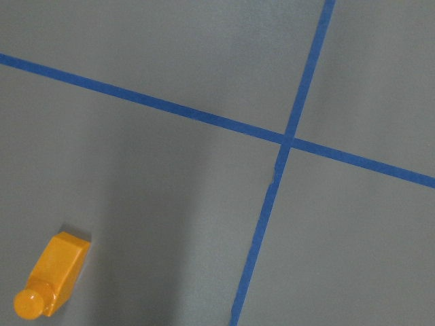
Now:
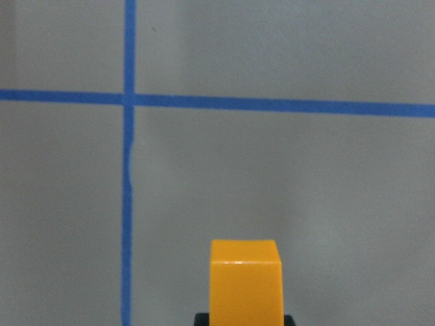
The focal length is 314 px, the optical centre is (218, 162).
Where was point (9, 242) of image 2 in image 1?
out of view
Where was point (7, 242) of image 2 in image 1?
out of view
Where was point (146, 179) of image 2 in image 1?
out of view
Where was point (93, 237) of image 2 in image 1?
out of view
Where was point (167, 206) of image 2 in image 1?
out of view
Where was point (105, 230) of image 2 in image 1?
out of view
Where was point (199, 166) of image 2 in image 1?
out of view
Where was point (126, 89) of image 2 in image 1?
out of view
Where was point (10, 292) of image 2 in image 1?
out of view
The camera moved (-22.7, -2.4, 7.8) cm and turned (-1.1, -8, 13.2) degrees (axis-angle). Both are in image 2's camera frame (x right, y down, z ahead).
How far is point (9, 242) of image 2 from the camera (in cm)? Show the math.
Same point in image 1: out of view, so can't triangulate
Depth by eye ≈ 30.2 cm
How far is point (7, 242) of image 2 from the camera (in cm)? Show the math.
Same point in image 1: out of view, so can't triangulate
Depth by eye ≈ 30.2 cm
